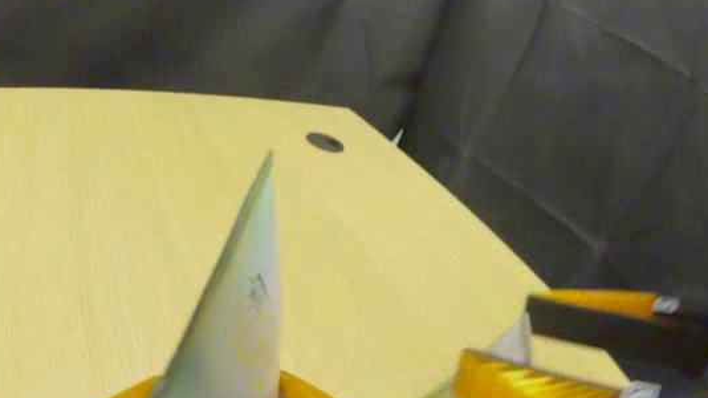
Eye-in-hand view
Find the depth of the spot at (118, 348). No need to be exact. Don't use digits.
Nine inches.
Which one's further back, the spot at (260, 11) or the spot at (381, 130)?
The spot at (381, 130).
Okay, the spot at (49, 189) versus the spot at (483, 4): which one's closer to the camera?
The spot at (49, 189).
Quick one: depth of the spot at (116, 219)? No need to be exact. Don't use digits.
Thirteen inches.
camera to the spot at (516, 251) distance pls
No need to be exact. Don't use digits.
Thirty inches.
